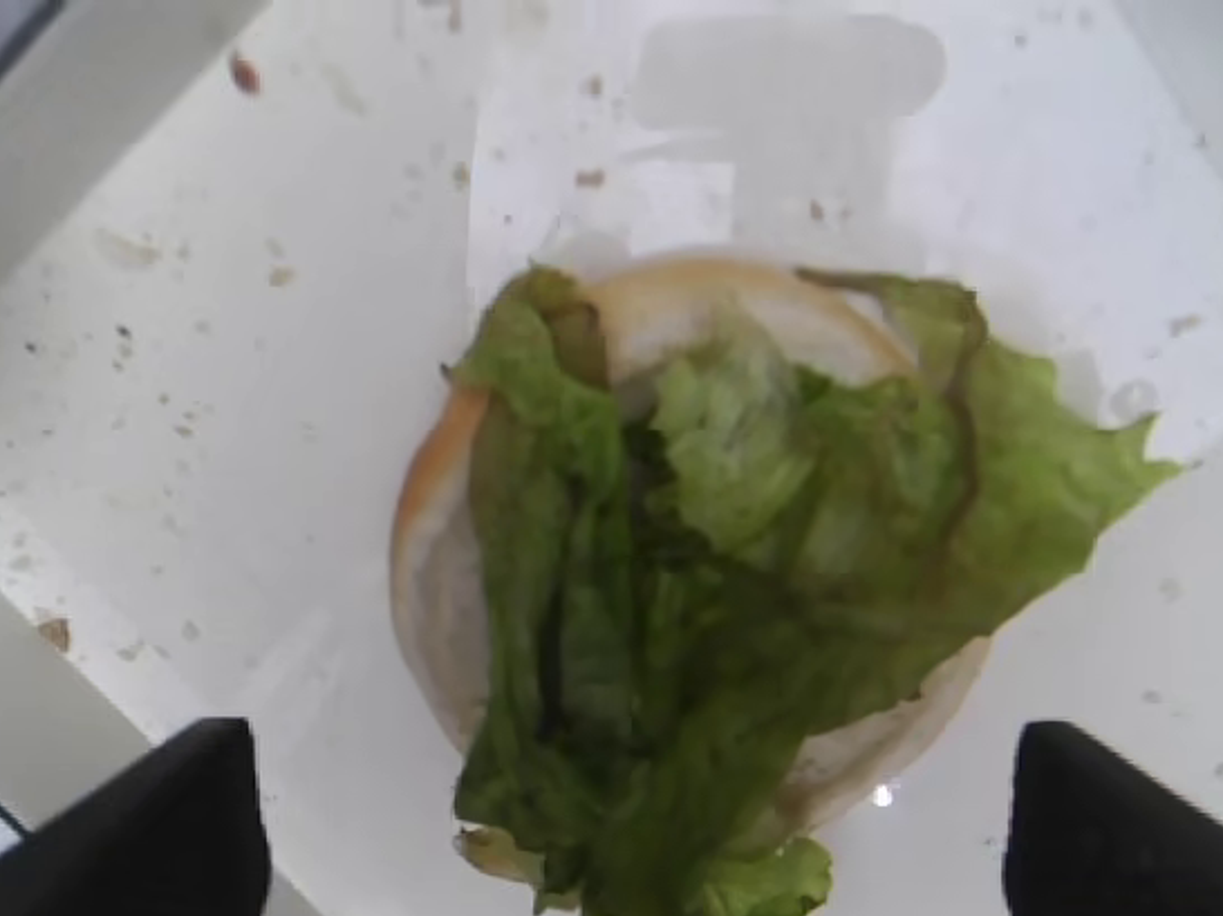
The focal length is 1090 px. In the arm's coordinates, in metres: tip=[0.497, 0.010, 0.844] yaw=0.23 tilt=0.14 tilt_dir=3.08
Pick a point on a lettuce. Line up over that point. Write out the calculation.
Lettuce: at (742, 650)
Where the gripper would land: (661, 693)
Error right in the image ~ 0.011 m
Error up in the image ~ 0.006 m
Image right, in the arm's axes = (cos(yaw), sin(yaw)) = (cos(0.23), sin(0.23)) = (0.974, 0.228)
Image up, in the arm's axes = (-sin(yaw), cos(yaw)) = (-0.228, 0.974)
Move = error right * image right + error up * image up = 0.011 * (0.974, 0.228) + 0.006 * (-0.228, 0.974) = (0.009, 0.008) m
Goal = tip + move = (0.497, 0.010) + (0.009, 0.008) = (0.506, 0.018) m
Distance to move = sqrt(0.009**2 + 0.008**2) = 0.012 m
Lined up before moving (within 0.02 m)? 0.012 < 0.02, so yes
